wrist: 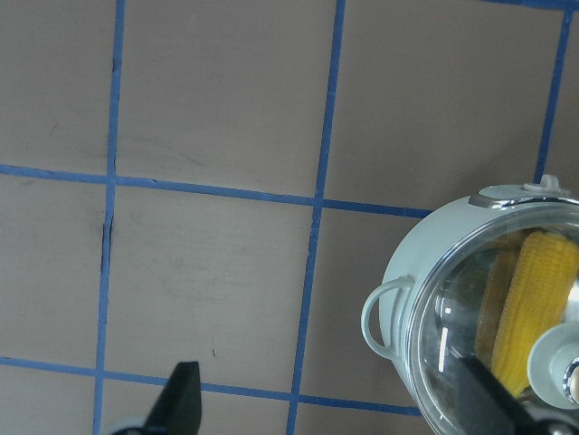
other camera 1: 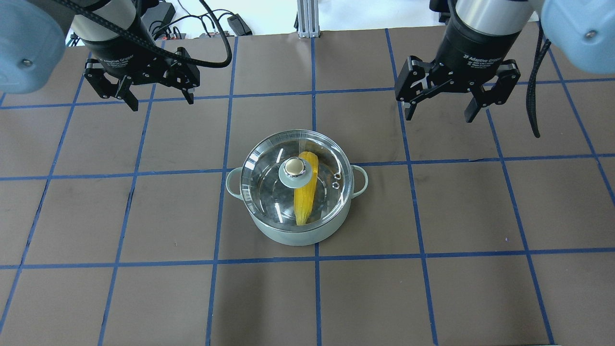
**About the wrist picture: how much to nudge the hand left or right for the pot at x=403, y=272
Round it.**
Approximately 9 centimeters right.

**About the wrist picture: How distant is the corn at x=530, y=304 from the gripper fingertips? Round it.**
Around 31 centimeters to the corn at x=530, y=304.

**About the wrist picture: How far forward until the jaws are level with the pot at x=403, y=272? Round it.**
23 centimeters.

